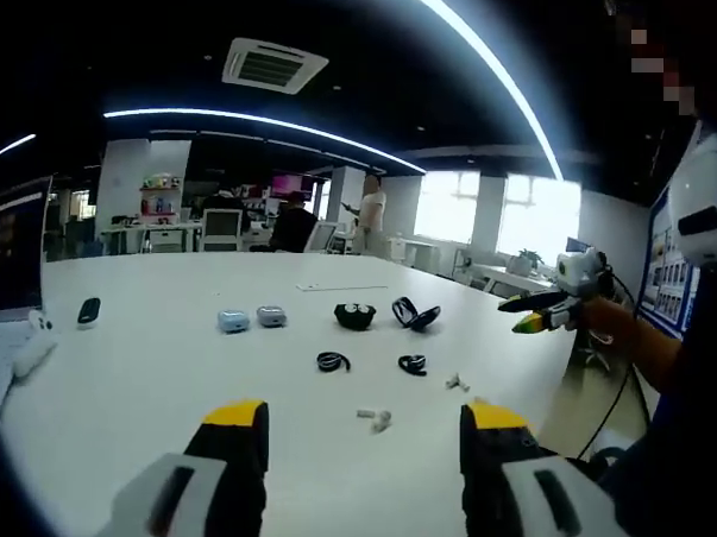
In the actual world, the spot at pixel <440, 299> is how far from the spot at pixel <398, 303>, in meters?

0.264 m

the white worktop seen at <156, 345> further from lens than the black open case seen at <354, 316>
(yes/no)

No

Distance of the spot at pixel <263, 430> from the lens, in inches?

3.3 in

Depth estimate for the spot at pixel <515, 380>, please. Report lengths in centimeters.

29.8 cm

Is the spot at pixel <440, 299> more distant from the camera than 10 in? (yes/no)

Yes

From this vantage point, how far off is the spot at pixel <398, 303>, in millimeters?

504 mm

